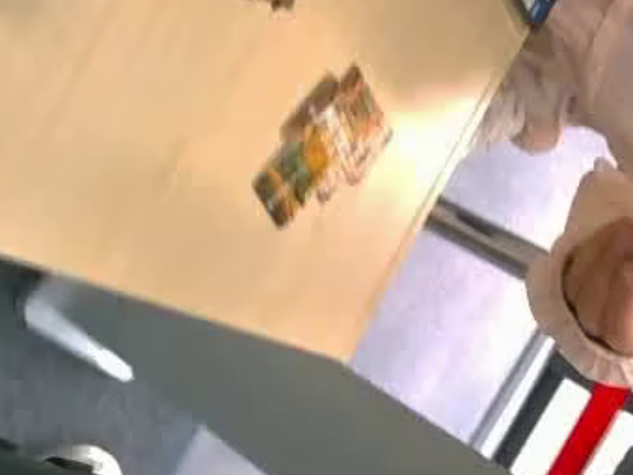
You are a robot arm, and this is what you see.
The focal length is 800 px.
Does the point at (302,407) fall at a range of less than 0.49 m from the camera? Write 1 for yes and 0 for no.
0
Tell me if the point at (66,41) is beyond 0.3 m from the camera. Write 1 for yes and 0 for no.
1
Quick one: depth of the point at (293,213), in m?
0.582
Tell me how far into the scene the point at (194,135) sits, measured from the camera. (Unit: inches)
19.2
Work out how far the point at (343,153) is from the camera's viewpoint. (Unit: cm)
59.1
